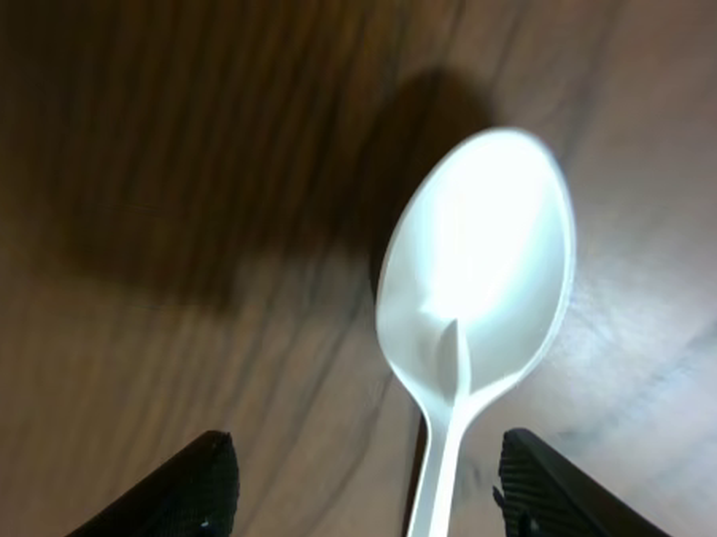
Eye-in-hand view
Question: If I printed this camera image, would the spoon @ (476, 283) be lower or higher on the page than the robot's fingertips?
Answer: higher

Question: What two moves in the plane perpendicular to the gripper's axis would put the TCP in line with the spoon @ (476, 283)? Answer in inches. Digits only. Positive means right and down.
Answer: 1.0, -1.0

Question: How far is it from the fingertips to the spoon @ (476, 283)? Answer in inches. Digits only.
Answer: 1.8

